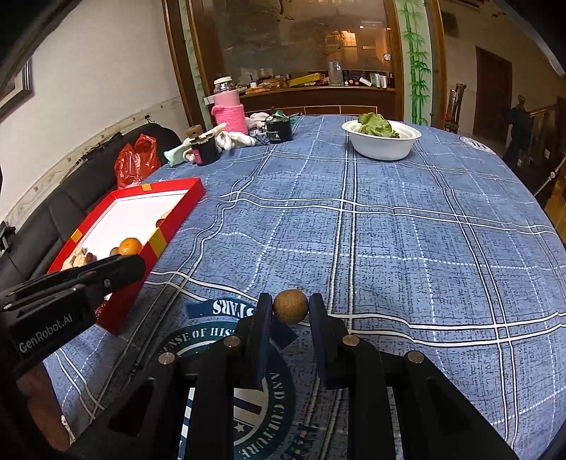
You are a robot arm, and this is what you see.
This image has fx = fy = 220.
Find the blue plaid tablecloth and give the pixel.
<389, 248>

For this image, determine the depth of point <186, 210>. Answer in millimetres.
278mm

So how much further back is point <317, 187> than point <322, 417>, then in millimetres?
185mm

